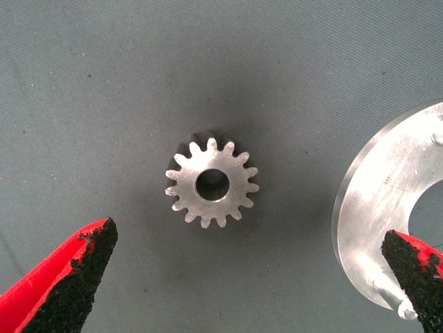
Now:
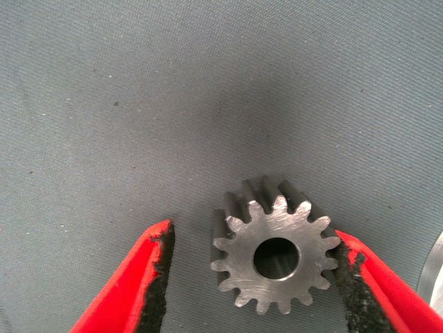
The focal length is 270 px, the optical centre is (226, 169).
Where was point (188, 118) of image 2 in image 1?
[146, 86]
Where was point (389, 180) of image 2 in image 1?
[304, 130]
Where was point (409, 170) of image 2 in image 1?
[319, 123]
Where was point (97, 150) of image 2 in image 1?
[77, 113]
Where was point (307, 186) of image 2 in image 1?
[242, 137]
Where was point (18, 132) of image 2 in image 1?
[11, 100]
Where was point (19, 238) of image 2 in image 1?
[18, 186]
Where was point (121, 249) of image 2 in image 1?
[100, 191]
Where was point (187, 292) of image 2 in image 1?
[155, 224]
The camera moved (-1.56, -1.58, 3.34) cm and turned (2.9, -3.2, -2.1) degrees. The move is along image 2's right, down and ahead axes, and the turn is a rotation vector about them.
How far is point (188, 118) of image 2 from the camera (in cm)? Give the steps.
In image 1: (146, 86)
Lens distortion: small
Without the rotation = (146, 86) rotated by (-2.9, 3.2, 2.1) degrees = (166, 99)
Disparity in x = 166 − 188 = -22 px
Pixels from centre = 166 − 226 = -60 px
Depth = (focal length × move right − pixels from centre × move ahead) ÷ disparity = (270 × (-1.56) − (-60) × 3.34) ÷ (-22) = (-421.2 − (-200.4)) ÷ (-22) = -220.8 ÷ (-22) = 10.0 cm
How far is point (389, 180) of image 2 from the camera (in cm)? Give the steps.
In image 1: (304, 130)
Lens distortion: small
Without the rotation = (304, 130) rotated by (-2.9, 3.2, 2.1) degrees = (321, 146)
Disparity in x = 321 − 389 = -68 px
Pixels from centre = 321 − 226 = 95 px
Depth = (focal length × move right − pixels from centre × move ahead) ÷ disparity = (270 × (-1.56) − 95 × 3.34) ÷ (-68) = (-421.2 − 317.3) ÷ (-68) = -738.5 ÷ (-68) = 10.9 cm
